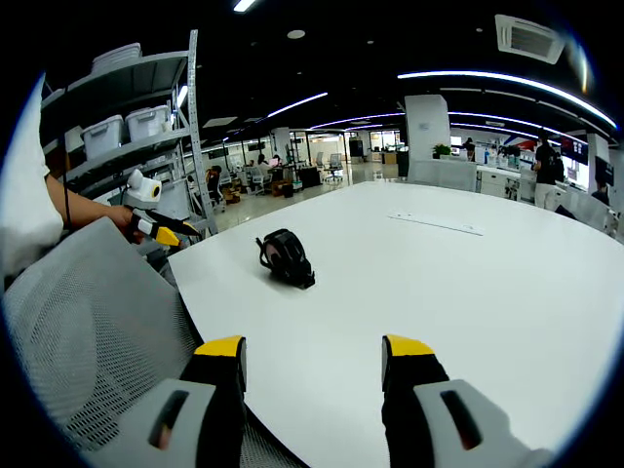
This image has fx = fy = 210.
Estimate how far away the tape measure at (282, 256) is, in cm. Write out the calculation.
True size: about 9.8 cm
Opposite edges: (272, 233), (295, 286)
Size in the image = sqrt((295 - 272)^2 + (286 - 233)^2) = 58 px
Distance from the camera = focal length * true size / size in the image = 210 * 9.8 / 58 = 35.5 cm
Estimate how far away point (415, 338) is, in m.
0.210
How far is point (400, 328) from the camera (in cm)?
23.2
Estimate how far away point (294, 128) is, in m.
5.108
